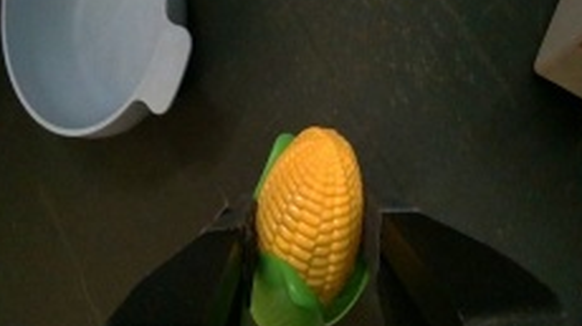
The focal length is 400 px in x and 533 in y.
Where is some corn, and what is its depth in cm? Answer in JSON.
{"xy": [309, 211], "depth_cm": 12.0}
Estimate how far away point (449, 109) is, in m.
0.245
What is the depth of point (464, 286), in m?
0.080
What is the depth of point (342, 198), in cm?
12.2
